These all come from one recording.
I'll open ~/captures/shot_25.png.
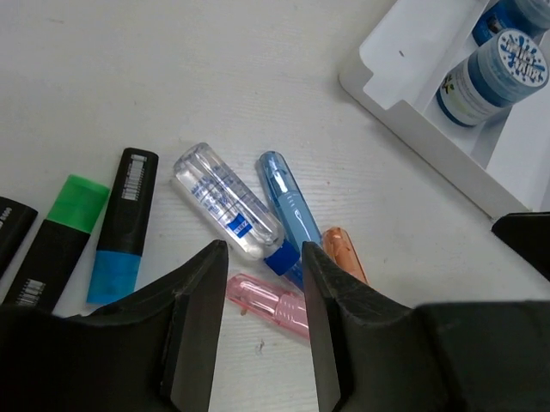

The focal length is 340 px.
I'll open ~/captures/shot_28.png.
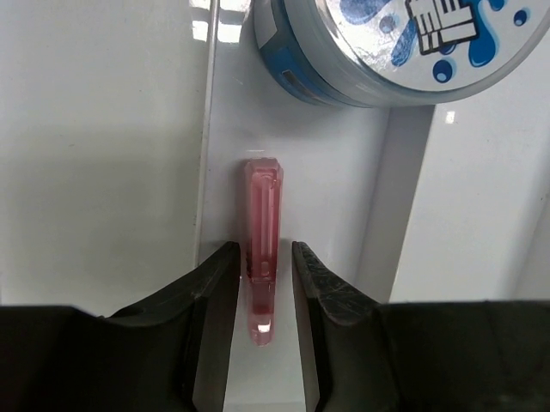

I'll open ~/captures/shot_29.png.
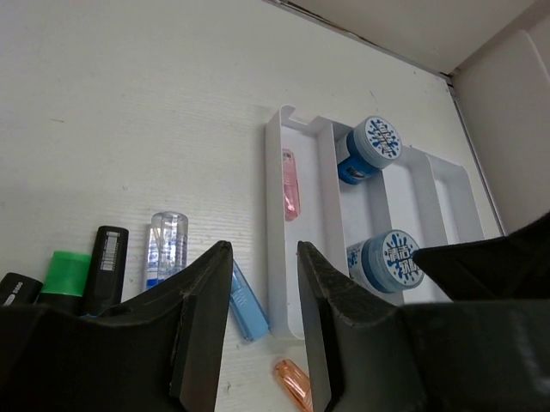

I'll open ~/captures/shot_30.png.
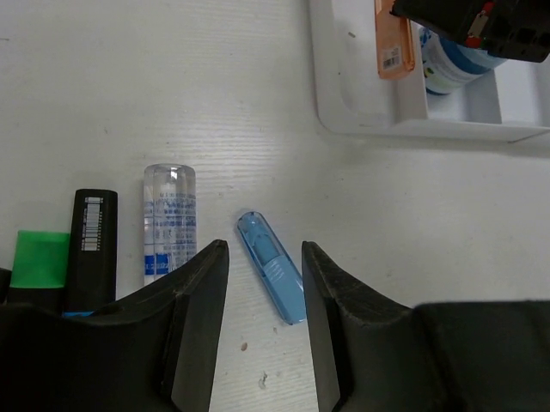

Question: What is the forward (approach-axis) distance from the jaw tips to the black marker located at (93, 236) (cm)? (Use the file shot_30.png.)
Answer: About 3.3 cm

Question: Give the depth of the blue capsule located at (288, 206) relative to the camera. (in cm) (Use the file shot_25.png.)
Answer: About 25.6 cm

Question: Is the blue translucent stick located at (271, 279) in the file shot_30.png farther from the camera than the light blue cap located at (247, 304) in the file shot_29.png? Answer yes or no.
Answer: No

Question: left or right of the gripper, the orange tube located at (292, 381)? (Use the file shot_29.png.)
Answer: Right

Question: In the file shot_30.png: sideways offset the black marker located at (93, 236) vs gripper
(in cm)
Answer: 10.5 cm left

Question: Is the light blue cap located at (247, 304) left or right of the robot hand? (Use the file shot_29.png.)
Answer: Left

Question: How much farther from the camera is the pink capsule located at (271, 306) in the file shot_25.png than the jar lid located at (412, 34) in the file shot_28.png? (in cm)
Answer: 16.9 cm

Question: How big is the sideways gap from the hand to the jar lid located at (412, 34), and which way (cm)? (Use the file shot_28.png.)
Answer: 3.3 cm right

